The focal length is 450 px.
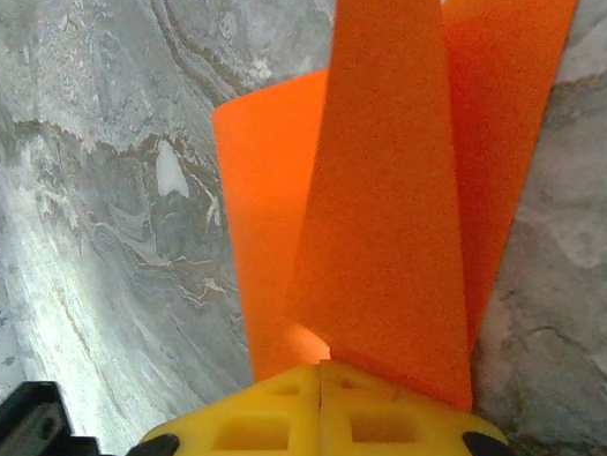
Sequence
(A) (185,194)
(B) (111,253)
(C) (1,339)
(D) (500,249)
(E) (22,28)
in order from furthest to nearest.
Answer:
(C) (1,339), (E) (22,28), (B) (111,253), (A) (185,194), (D) (500,249)

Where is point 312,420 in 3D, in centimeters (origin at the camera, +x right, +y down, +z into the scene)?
(0.1, 2.9, 6.8)

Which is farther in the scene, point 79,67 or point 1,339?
point 1,339

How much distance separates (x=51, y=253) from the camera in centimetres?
30.5

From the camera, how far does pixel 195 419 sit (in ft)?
0.230

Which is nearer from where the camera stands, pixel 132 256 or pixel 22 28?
pixel 132 256

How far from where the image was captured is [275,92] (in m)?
0.089

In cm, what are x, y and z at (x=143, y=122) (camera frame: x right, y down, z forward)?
(-5.2, -3.4, 14.6)

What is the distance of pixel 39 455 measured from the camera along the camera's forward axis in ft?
0.429

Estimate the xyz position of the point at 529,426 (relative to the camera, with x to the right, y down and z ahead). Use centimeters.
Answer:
(3.2, 2.8, 6.4)

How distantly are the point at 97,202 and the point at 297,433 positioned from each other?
0.556ft

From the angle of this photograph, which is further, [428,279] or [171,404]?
[171,404]

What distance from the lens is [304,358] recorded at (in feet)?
0.325

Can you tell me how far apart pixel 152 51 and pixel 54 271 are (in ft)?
0.763

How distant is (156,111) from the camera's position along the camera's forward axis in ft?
0.451

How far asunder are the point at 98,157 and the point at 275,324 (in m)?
0.125

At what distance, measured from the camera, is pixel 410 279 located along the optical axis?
0.065 metres

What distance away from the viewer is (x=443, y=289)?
0.211ft

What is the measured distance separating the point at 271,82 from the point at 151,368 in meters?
0.143

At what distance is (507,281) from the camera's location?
2.43 inches

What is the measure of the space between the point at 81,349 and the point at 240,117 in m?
0.253

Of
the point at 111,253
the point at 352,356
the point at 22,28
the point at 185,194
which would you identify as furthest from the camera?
the point at 22,28

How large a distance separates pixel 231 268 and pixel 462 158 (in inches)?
2.96
